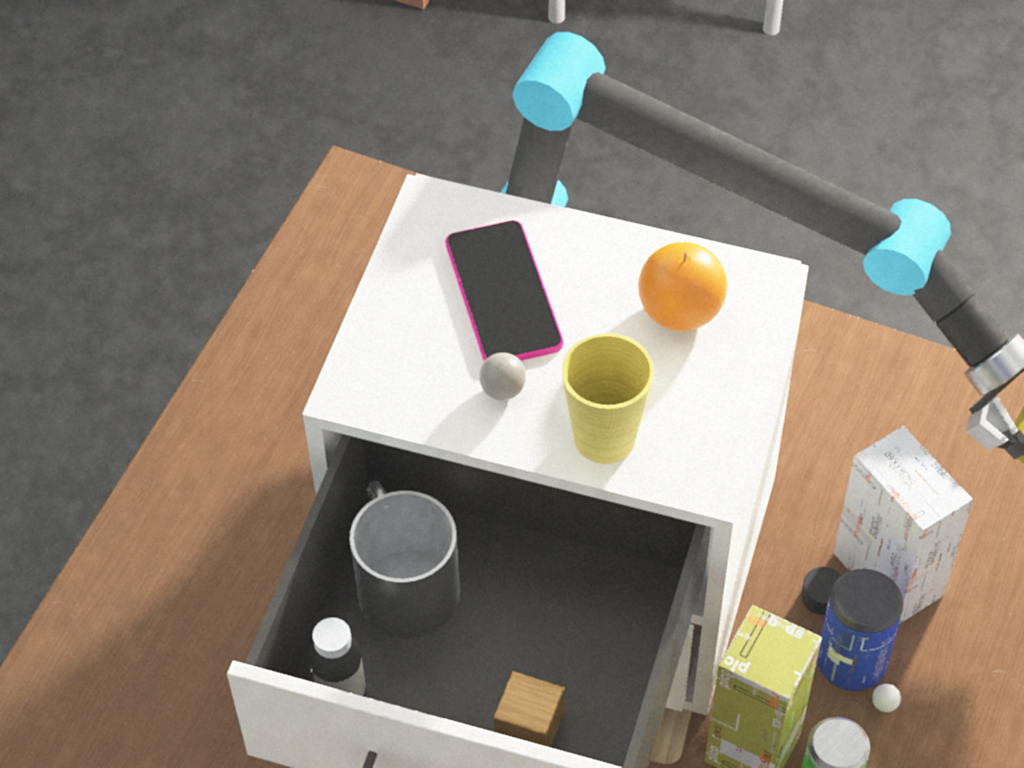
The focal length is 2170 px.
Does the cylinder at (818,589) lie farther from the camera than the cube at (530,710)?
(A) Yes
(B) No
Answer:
A
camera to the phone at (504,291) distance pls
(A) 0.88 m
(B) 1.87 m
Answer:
B
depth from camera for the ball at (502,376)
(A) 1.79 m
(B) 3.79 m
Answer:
A
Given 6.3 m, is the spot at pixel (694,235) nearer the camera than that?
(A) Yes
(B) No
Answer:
A
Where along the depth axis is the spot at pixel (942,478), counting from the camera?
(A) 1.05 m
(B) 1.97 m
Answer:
B
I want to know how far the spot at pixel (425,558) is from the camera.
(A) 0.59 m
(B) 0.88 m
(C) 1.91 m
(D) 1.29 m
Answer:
C
